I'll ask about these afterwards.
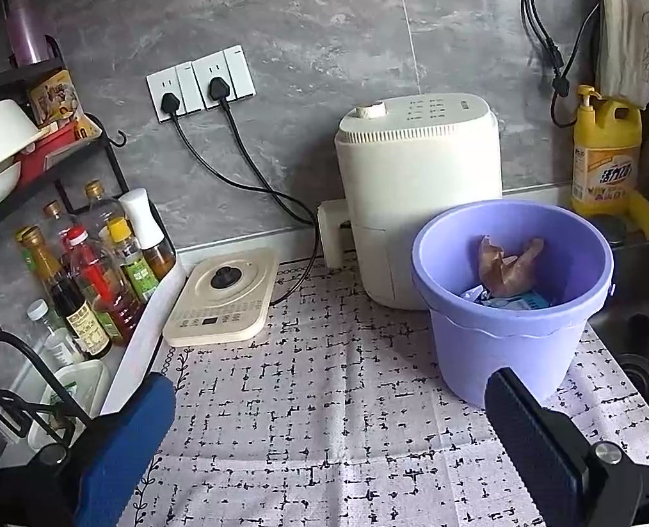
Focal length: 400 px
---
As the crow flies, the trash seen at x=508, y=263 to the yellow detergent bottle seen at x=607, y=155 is 0.353 m.
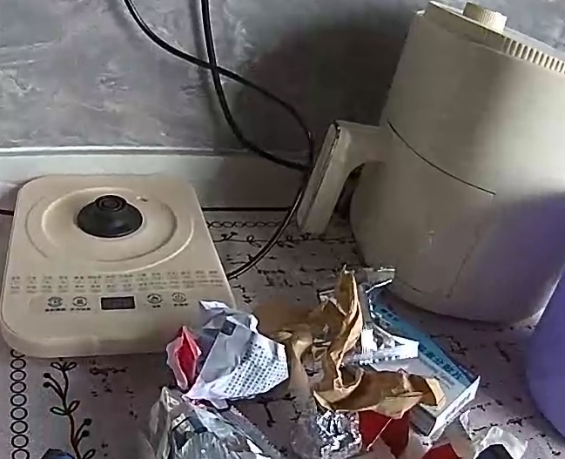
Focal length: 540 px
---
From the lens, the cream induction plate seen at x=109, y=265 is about 0.394 m away.
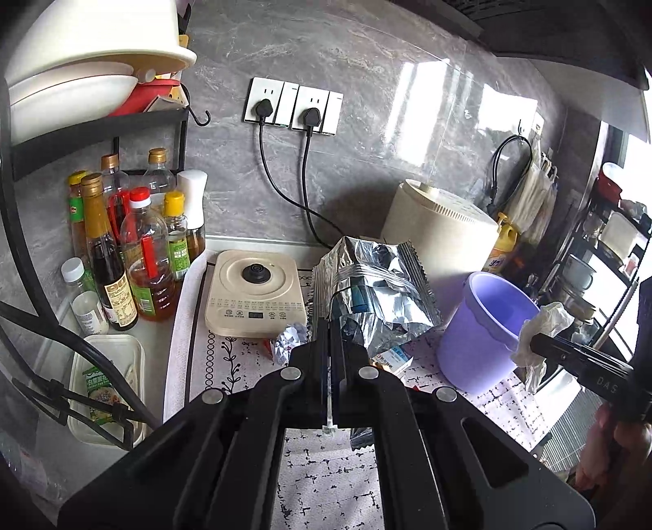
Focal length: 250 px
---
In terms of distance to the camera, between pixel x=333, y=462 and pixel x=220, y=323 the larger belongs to pixel x=220, y=323.
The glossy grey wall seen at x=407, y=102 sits 0.434 m from the camera.
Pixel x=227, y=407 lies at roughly 0.065 m from the camera.
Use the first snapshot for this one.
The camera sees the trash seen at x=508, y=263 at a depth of 0.404 m.
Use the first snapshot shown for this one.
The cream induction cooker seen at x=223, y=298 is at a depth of 0.618 m.
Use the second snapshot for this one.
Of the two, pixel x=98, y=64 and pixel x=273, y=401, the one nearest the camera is pixel x=273, y=401.
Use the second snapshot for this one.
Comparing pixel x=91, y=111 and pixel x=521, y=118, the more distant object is pixel x=91, y=111.
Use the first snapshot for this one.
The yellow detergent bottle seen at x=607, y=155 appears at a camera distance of 0.523 m.
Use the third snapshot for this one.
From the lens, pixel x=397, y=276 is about 0.141 m away.
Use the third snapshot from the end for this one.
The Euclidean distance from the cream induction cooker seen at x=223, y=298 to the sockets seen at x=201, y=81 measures 0.357 m.
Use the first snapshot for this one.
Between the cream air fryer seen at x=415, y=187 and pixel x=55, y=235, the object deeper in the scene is pixel x=55, y=235.
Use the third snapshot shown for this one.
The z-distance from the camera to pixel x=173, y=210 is 0.345 m.
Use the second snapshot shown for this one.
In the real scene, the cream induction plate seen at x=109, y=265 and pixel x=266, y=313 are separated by 0.134 m, point to point.
